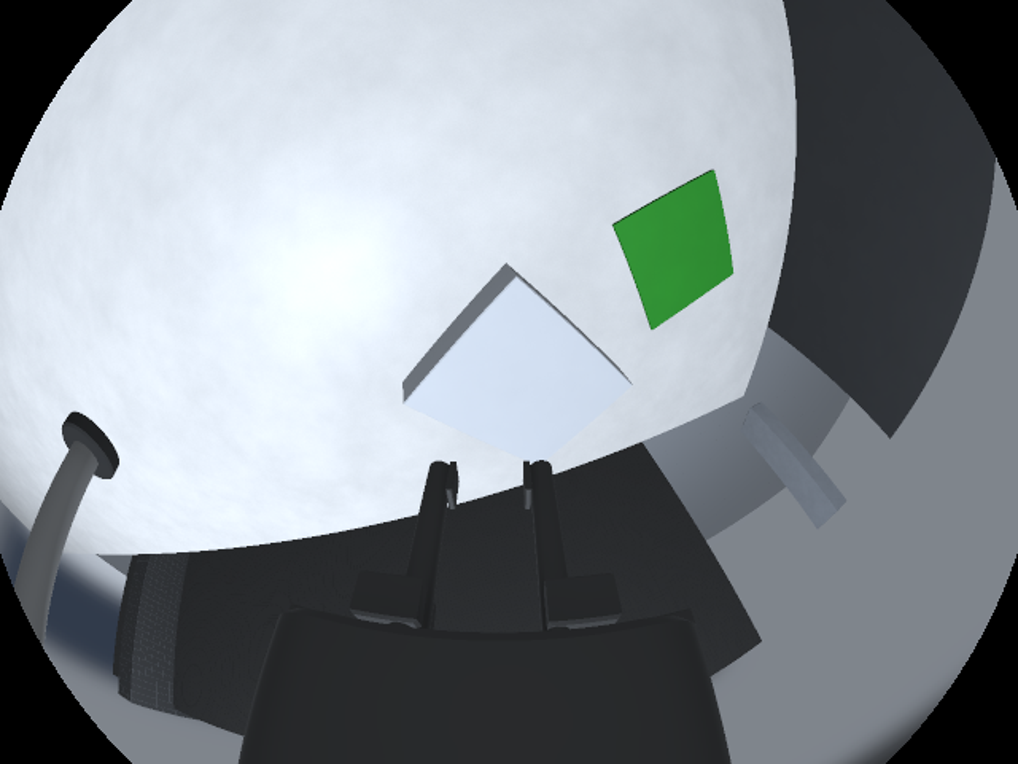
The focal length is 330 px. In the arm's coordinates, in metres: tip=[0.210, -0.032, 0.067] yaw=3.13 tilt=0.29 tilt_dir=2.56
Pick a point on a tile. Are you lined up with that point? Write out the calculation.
Tile: at (676, 247)
Spot straight below the gripper: (458, 350)
Error right in the image ≈ 0.167 m
Error up in the image ≈ 0.052 m
Image right, in the arm's axes = (cos(yaw), sin(yaw)) = (cos(3.13), sin(3.13)) = (-1.000, 0.012)
Image up, in the arm's axes = (-sin(yaw), cos(yaw)) = (-0.012, -1.000)
Move = error right × image right + error up × image up = 0.167 × (-1.000, 0.012) + 0.052 × (-0.012, -1.000) = (-0.168, -0.050) m
New position = tip + move = (0.210, -0.032) + (-0.168, -0.050) = (0.042, -0.082) m
Distance to move = √((-0.168)² + (-0.050)²) = 0.175 m
Lined up (within 0.02 m)? 0.175 ≥ 0.02, so no
